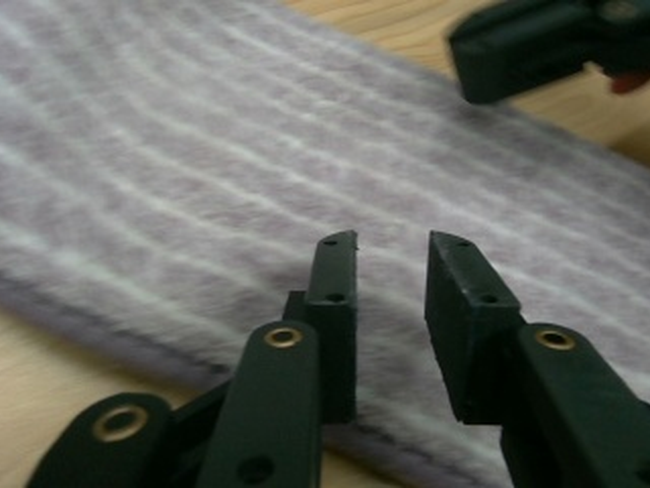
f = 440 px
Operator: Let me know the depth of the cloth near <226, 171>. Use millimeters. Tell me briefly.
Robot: About 138 millimetres from the camera.
